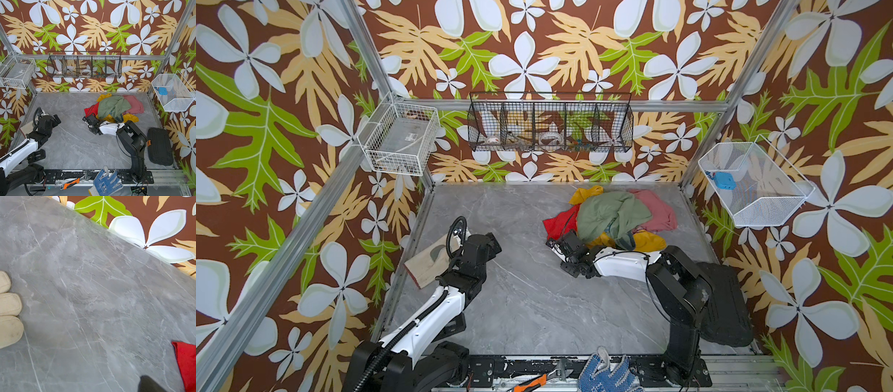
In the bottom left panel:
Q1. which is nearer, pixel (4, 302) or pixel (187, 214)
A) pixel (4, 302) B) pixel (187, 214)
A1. A)

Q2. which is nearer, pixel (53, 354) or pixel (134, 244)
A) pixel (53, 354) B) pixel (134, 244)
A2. A)

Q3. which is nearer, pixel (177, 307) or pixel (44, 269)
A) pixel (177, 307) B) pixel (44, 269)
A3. B)

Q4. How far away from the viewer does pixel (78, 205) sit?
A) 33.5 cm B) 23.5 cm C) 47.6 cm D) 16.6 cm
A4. C)

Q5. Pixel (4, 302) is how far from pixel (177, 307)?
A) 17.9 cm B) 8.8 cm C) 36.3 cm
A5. C)

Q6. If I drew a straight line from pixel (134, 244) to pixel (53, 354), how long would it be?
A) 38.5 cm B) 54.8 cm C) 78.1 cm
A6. A)

